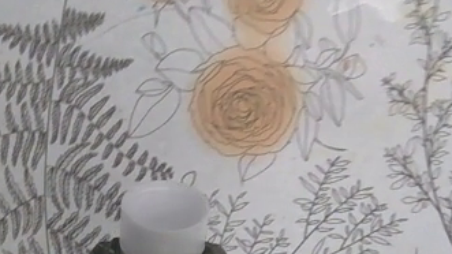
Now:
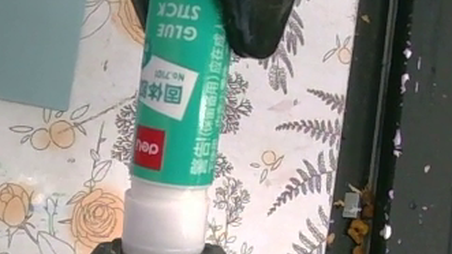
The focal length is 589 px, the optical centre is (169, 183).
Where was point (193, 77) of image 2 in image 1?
moved
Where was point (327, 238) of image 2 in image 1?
out of view
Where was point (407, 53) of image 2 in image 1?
out of view
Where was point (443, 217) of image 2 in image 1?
out of view
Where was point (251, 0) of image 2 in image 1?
moved
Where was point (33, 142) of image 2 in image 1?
out of view
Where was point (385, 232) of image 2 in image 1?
out of view
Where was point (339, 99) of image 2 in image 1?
out of view
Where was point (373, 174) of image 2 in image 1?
out of view
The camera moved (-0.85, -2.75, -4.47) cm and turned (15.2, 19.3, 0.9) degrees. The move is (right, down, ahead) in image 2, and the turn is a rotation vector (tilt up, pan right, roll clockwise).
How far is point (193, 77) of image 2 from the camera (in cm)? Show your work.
In image 1: it moved, so can't triangulate
Depth ≈ 12.2 cm
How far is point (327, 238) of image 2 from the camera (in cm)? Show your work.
In image 1: out of view, so can't triangulate
Depth ≈ 30.2 cm
